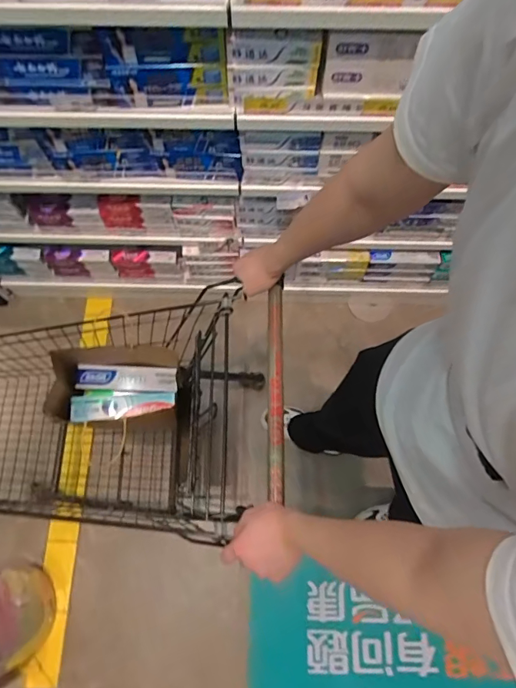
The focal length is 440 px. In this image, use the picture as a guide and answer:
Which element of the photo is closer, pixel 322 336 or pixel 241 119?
pixel 241 119

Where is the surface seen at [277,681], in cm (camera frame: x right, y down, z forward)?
(6.9, 121.5, 159.6)

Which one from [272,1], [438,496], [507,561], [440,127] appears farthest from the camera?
[272,1]

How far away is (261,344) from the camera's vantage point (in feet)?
5.779

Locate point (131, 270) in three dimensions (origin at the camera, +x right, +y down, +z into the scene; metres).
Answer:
(-0.450, -0.259, 1.573)

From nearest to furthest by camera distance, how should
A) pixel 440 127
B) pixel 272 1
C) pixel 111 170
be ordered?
pixel 440 127 < pixel 272 1 < pixel 111 170

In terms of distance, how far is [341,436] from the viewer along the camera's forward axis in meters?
1.134

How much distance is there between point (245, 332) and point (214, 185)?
2.170 feet

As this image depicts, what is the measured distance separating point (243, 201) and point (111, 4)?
1.888 feet

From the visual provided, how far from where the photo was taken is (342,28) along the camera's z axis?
2.629ft

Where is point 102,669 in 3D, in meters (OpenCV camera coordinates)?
(-0.472, 0.988, 1.347)

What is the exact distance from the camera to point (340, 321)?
5.757ft

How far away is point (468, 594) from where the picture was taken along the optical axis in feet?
1.117

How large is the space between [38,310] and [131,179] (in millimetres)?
858

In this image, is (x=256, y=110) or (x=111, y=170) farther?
(x=111, y=170)

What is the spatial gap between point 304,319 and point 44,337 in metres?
1.024

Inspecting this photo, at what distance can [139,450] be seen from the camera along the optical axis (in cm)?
116.6

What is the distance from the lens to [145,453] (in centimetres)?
117.0

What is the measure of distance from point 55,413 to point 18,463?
0.899 feet

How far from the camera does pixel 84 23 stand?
0.786 m

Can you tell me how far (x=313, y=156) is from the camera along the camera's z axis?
3.575 feet

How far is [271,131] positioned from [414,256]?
703 millimetres

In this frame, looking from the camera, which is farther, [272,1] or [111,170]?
[111,170]
